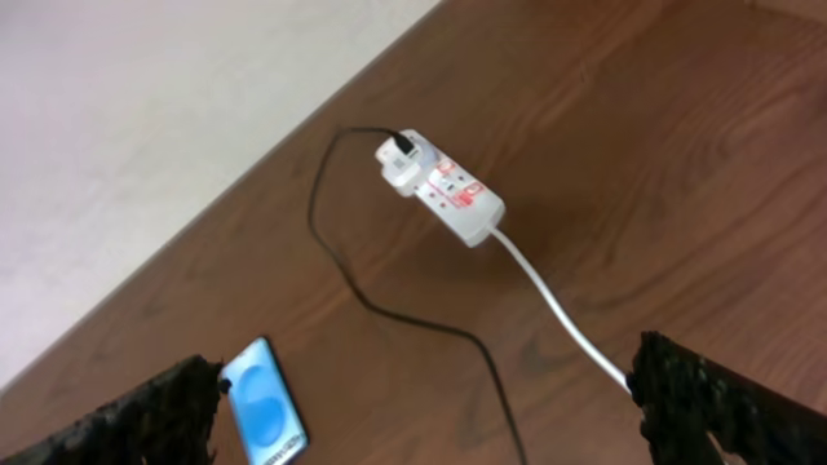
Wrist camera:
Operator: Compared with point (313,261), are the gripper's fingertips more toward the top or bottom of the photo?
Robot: bottom
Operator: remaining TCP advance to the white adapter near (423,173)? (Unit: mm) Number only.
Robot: 430
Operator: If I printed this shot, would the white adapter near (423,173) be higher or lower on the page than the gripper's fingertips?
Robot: higher
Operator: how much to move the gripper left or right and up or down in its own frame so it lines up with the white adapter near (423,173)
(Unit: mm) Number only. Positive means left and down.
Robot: (-14, 80)
